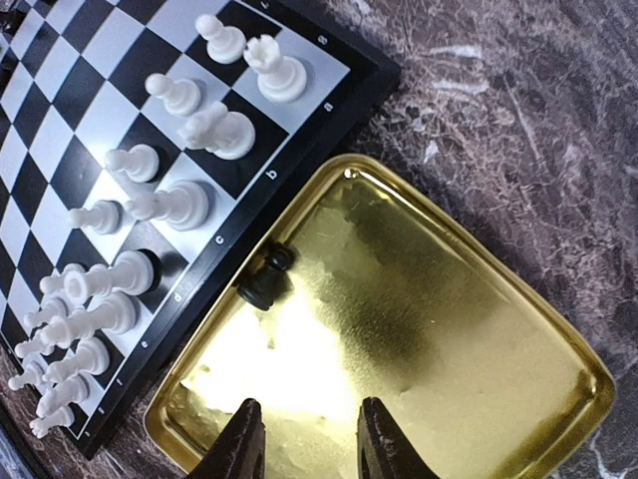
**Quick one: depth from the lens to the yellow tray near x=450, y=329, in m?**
0.127 m

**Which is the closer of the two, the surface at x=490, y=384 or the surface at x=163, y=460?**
The surface at x=490, y=384

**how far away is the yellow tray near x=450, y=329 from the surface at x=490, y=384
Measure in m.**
0.034 m

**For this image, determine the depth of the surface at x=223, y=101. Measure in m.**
0.122 m

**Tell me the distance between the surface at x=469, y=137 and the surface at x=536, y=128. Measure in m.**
0.032 m

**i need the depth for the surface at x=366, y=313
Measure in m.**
0.133 m

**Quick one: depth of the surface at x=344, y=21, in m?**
0.127 m

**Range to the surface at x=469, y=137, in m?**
0.122 m

